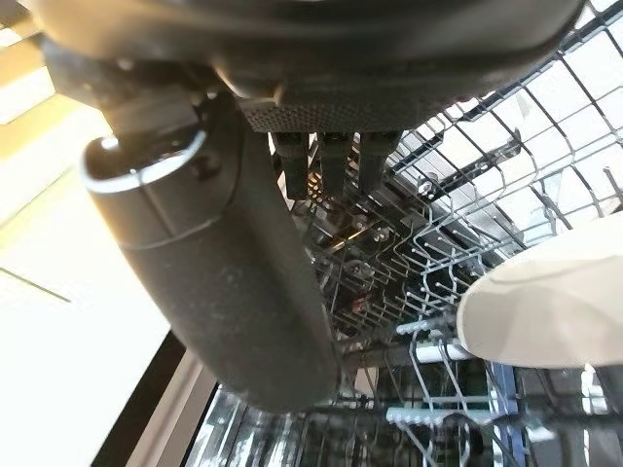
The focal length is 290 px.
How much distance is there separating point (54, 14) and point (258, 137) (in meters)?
0.036

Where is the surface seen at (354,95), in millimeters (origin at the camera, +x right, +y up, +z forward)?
(9, 31, 61)

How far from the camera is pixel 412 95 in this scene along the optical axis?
0.062m

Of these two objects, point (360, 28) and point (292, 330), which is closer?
point (360, 28)

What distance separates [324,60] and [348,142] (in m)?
0.077

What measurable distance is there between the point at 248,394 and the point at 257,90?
3.13 inches

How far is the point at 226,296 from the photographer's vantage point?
0.063 metres

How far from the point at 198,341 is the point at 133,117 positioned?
0.051 m

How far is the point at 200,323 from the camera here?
67 mm

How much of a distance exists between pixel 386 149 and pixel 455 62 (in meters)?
0.070

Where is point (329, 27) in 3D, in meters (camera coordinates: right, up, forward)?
(0.003, 0.031, 0.043)

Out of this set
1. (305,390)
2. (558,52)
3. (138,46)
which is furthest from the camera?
(558,52)

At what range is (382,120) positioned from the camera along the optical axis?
73 millimetres

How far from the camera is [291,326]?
0.074m

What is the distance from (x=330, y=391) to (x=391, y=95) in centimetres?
8.8

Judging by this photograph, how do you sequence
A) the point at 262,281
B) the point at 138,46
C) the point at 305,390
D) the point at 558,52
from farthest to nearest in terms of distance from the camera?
1. the point at 558,52
2. the point at 305,390
3. the point at 262,281
4. the point at 138,46

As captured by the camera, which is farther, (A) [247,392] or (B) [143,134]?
(A) [247,392]

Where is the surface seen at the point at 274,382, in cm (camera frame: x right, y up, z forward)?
(-1.1, -4.0, 8.4)

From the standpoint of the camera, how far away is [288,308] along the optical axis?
7.2 cm

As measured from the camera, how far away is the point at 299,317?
7.5cm

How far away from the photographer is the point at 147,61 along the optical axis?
0.046 metres

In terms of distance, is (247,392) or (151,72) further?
(247,392)

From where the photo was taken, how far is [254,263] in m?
0.062
